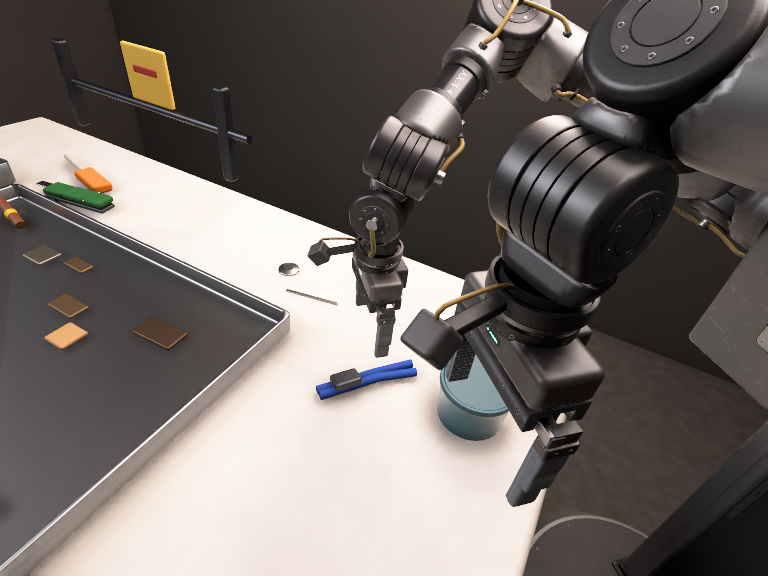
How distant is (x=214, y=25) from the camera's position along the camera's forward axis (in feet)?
7.551

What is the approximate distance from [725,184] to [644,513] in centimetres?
130.8

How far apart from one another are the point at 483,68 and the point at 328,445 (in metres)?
0.576

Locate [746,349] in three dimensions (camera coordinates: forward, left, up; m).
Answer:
(0.559, -0.442, -0.075)

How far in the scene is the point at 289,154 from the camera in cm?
249.8

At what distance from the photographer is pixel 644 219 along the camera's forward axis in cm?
22.7

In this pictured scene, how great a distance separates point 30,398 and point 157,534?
322 millimetres

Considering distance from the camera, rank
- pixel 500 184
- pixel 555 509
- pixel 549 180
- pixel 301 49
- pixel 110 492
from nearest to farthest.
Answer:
pixel 549 180 < pixel 500 184 < pixel 110 492 < pixel 555 509 < pixel 301 49

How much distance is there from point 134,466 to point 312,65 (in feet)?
6.534

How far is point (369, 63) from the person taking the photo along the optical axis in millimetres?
2012

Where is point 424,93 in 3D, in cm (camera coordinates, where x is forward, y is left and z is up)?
(54.2, -4.8, 23.0)

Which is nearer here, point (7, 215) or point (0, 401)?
point (0, 401)

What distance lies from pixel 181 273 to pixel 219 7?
186.7 cm

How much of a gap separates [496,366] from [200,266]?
2.882ft

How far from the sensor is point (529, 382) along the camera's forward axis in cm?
27.5

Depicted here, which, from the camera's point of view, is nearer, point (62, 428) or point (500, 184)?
point (500, 184)

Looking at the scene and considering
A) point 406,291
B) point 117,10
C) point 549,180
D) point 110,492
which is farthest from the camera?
point 117,10

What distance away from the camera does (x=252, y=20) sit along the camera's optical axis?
2.183 m

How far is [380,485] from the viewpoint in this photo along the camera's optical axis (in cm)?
67.3

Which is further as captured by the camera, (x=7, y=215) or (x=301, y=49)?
(x=301, y=49)

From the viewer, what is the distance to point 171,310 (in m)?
0.898

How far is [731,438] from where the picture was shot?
5.688 ft

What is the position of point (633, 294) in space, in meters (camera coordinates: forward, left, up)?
(1.974, -1.073, -0.028)
